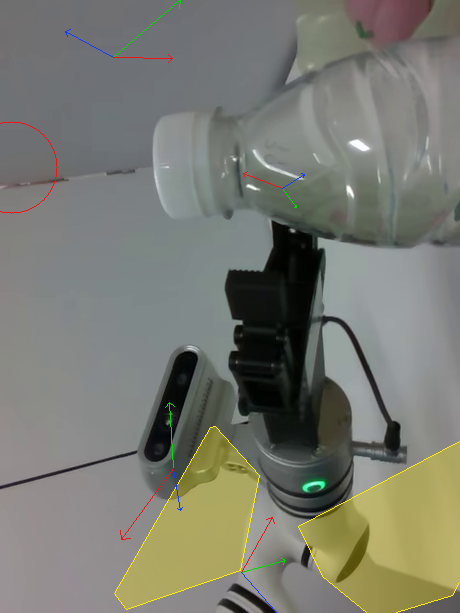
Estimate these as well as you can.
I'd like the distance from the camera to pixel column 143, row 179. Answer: The depth at pixel column 143, row 179 is 0.865 m.
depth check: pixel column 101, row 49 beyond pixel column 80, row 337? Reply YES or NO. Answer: NO.
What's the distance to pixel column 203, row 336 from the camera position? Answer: Pixel column 203, row 336 is at a depth of 0.827 m.
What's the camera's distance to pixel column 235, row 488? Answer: The distance between the lens and pixel column 235, row 488 is 0.787 m.
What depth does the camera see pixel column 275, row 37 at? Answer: Measured from the camera, pixel column 275, row 37 is 0.653 m away.
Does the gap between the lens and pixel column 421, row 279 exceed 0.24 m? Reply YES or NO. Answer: YES.
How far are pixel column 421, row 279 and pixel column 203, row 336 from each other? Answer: The segment joining pixel column 421, row 279 and pixel column 203, row 336 has a length of 0.381 m.
